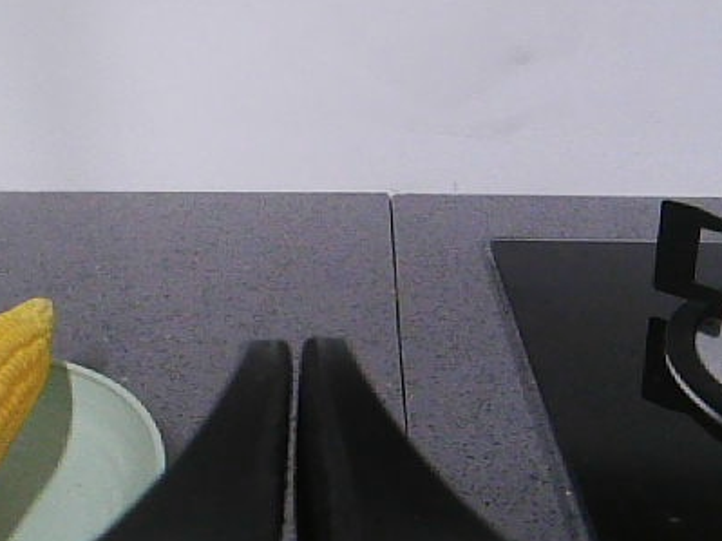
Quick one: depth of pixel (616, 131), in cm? Close to 64.2 centimeters.
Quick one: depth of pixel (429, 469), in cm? Close to 9.0 centimeters.
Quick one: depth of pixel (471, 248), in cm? Close to 57.5 centimeters.
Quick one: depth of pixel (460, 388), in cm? Close to 42.2 centimeters.
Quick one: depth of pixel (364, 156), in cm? Close to 64.8 centimeters.
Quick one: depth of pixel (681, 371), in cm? Close to 41.7 centimeters.
